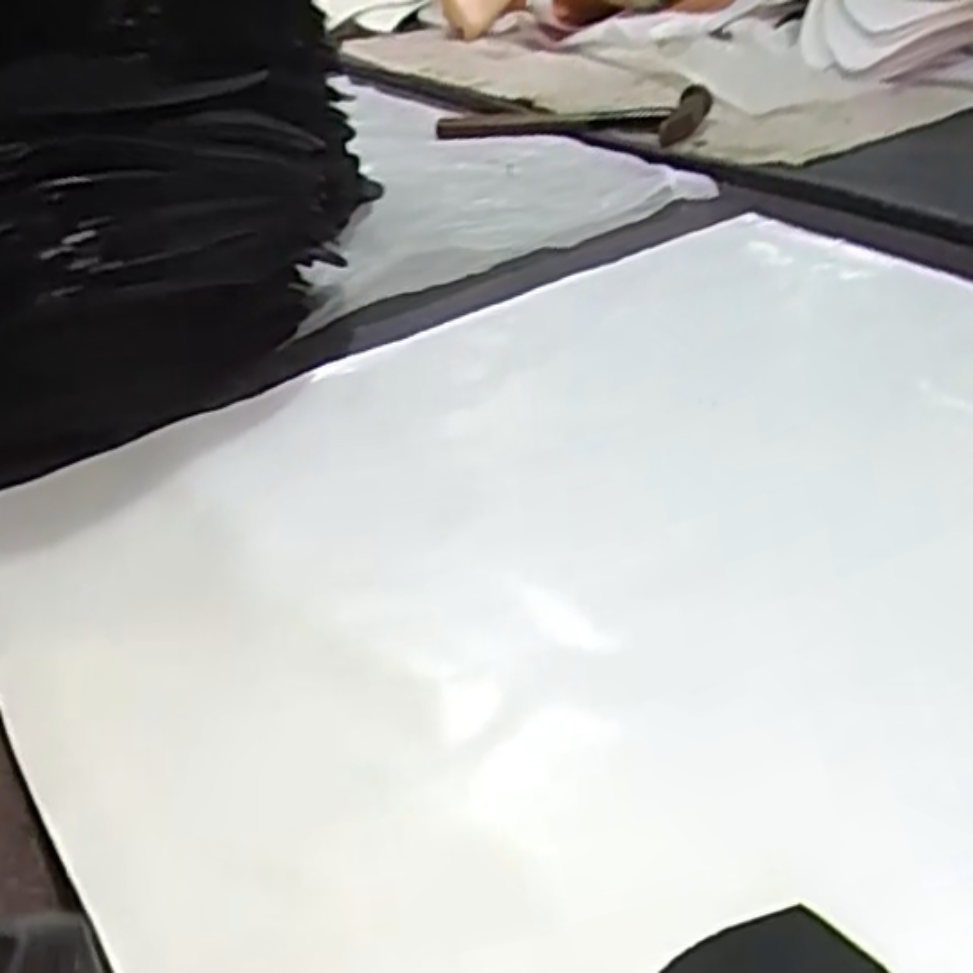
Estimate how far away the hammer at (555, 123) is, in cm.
77.7
